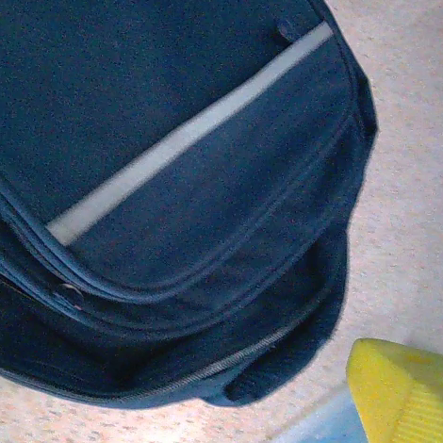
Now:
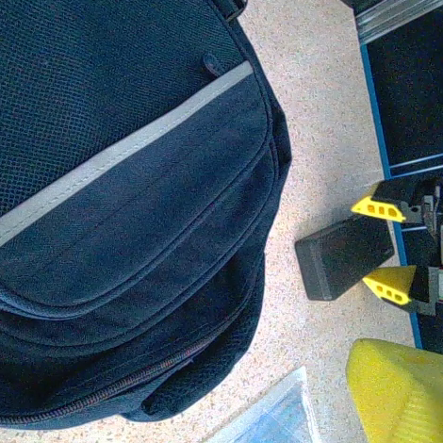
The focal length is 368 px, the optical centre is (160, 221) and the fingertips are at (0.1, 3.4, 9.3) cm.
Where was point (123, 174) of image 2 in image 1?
[198, 153]
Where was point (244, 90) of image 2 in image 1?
[323, 55]
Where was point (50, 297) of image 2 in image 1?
[133, 280]
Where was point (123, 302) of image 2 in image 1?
[205, 285]
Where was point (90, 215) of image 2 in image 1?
[170, 197]
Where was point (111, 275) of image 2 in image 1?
[192, 258]
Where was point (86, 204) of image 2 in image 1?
[164, 185]
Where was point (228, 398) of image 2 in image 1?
[310, 386]
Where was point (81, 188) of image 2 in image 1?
[159, 170]
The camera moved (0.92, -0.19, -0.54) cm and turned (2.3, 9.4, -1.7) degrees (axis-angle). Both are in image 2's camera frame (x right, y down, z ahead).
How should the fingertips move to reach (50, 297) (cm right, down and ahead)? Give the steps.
In image 1: (133, 280)
Lens distortion: small
With the camera's turn undone = (133, 280) rotated by (-2.3, -9.4, 1.7) degrees = (69, 295)
Disparity in x = 69 - 50 = 19 px
Pixels from centre = 69 - 160 = -91 px
Depth = (focal length * move right - pixels from centre * move ahead) / disparity = (368 * 0.92 - (-91) * (-0.54)) / 19 = (338.56 - 49.14) / 19 = 289.42 / 19 = 15.2 cm
Right of the camera = (x - centre x) * depth / focal length = (50 - 160) * 15.2 / 368 = -4.5 cm
Down from the camera = (y - centre y) * depth / focal length = (297 - 221) * 15.2 / 368 = 3.1 cm
From the fingertips = (right, down, depth) - fingertips = (-4.5, 3.1, 15.2) - (0.1, 3.4, 9.3) = (-4.6, -0.3, 5.9) cm
Would the fingertips close on that exact spot? no
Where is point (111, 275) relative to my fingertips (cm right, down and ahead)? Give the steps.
In image 1: (192, 258)
Lens distortion: small
With the camera's turn undone = (192, 258) rotated by (-2.3, -9.4, 1.7) degrees = (130, 273)
Disparity in x = 130 - 111 = 19 px
Pixels from centre = 130 - 160 = -30 px
Depth = (focal length * move right - pixels from centre * move ahead) / disparity = (368 * 0.92 - (-30) * (-0.54)) / 19 = (338.56 - 16.2) / 19 = 322.36 / 19 = 17.0 cm
Right of the camera = (x - centre x) * depth / focal length = (111 - 160) * 17.0 / 368 = -2.3 cm
Down from the camera = (y - centre y) * depth / focal length = (275 - 221) * 17.0 / 368 = 2.5 cm
From the fingertips = (right, down, depth) - fingertips = (-2.3, 2.5, 17.0) - (0.1, 3.4, 9.3) = (-2.4, -0.9, 7.7) cm
Would the fingertips close on that exact spot? no
